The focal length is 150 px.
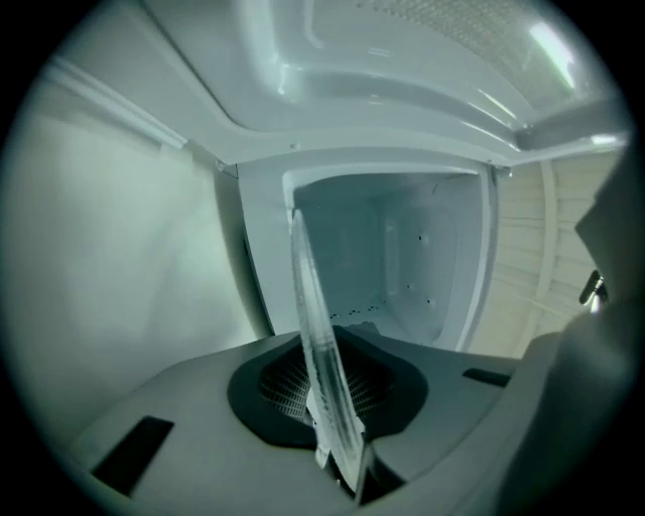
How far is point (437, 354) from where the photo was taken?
0.179 ft

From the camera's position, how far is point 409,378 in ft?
0.150

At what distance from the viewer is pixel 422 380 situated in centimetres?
4.3

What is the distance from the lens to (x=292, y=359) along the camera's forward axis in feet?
0.245

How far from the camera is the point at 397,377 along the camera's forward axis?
4.8cm

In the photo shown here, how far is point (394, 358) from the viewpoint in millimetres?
59

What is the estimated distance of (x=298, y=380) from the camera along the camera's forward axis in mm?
79

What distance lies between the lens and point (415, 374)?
0.153 ft

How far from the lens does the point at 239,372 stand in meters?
0.051

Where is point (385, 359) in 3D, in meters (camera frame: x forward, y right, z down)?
(0.060, 0.028, 0.047)
